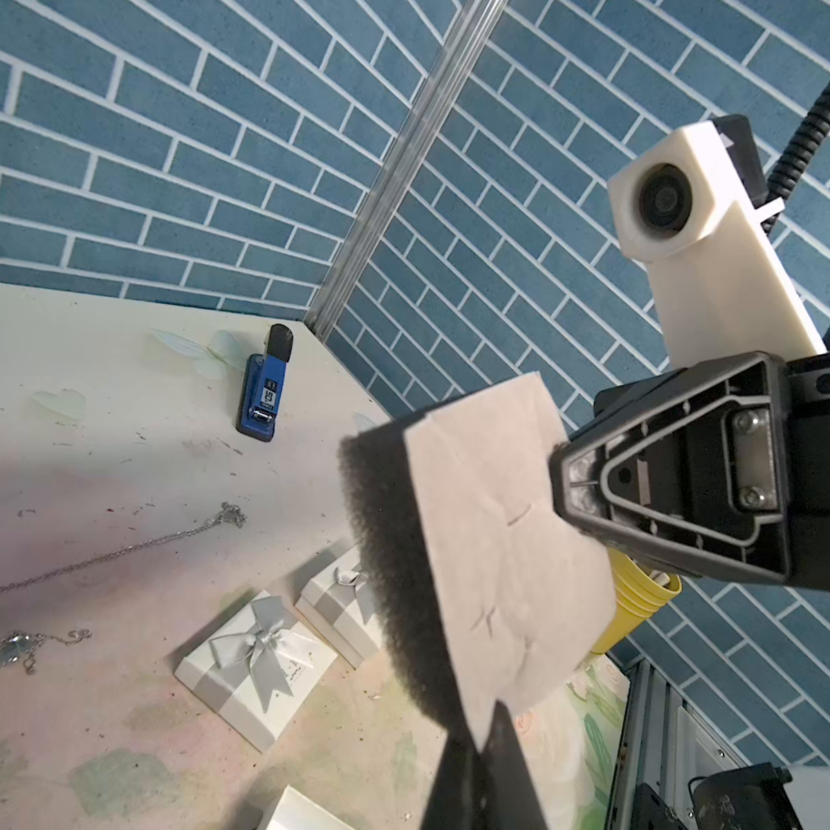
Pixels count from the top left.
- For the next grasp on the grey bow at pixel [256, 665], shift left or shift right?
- left
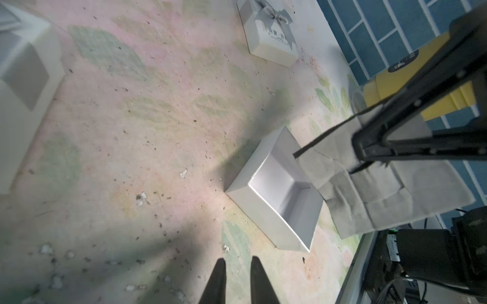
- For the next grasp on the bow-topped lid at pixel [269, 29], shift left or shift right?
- right
